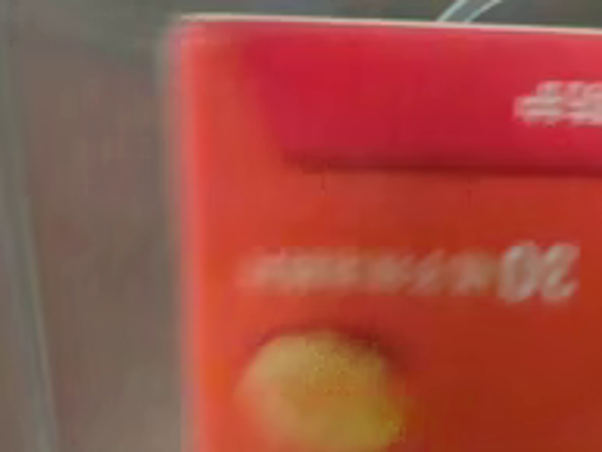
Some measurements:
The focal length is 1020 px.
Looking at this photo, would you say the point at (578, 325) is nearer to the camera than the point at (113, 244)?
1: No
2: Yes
2
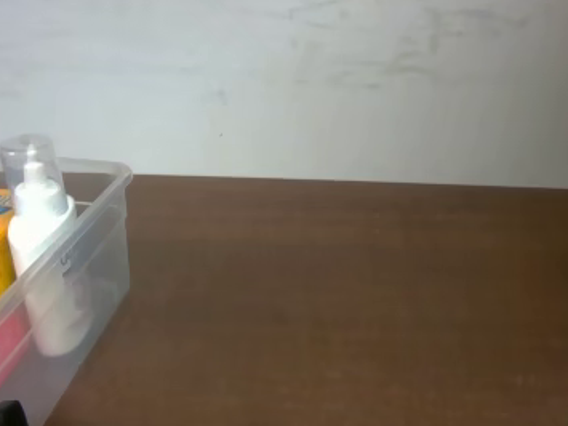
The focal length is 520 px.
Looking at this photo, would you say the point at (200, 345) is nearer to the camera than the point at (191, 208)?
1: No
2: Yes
2
